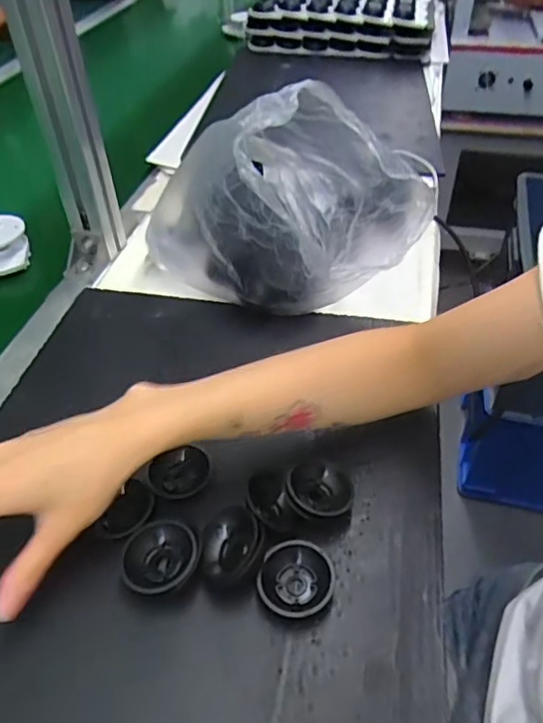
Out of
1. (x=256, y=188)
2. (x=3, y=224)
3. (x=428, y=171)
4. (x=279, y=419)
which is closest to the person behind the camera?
(x=279, y=419)

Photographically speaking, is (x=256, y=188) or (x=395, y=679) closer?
(x=395, y=679)

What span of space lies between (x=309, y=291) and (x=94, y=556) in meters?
0.279

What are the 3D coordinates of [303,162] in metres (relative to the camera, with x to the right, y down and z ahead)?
(0.033, -0.205, 0.579)

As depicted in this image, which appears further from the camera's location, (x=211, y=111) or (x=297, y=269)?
(x=211, y=111)

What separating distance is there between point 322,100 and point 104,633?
45.5 centimetres

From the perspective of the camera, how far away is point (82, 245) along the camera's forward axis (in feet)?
2.018

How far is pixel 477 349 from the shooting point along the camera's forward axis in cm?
37.9

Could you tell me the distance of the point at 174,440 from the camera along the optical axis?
1.157 feet

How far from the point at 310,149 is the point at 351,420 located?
0.295m

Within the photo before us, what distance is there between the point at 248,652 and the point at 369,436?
0.182 meters

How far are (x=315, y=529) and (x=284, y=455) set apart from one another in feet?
0.216

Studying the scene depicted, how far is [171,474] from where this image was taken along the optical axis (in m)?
0.430

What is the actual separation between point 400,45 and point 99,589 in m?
1.102

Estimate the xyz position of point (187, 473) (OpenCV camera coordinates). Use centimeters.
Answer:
(-6.3, 8.4, 43.2)

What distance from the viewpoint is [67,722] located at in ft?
1.049

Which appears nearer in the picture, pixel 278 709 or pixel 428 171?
pixel 278 709

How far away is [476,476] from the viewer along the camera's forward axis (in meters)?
1.165

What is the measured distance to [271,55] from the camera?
3.547 feet

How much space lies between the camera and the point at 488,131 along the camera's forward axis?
1350mm

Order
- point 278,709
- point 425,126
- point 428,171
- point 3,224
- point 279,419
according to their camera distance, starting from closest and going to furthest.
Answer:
point 278,709 < point 279,419 < point 3,224 < point 428,171 < point 425,126

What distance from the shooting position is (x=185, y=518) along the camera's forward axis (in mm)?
423

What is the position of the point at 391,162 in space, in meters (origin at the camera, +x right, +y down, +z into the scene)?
(0.108, -0.179, 0.504)
